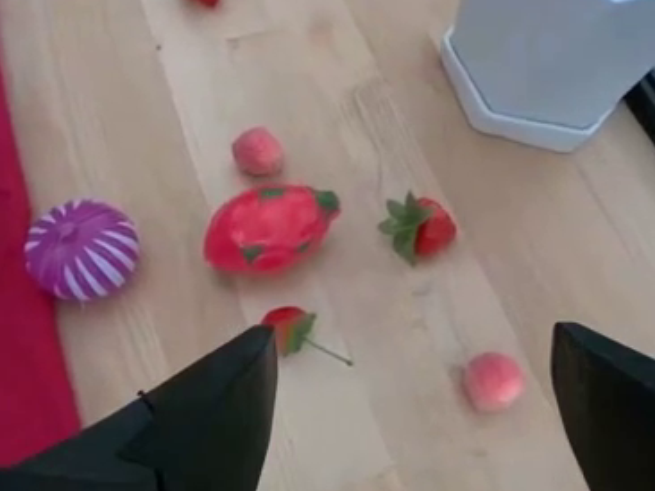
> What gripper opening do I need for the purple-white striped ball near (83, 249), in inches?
The purple-white striped ball near (83, 249): about 2.2 in.
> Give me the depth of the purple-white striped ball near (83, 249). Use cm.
It's roughly 29.0 cm from the lens.
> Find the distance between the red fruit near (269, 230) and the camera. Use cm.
It's 30.4 cm away.
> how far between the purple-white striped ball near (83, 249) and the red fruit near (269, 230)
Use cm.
About 9.3 cm apart.
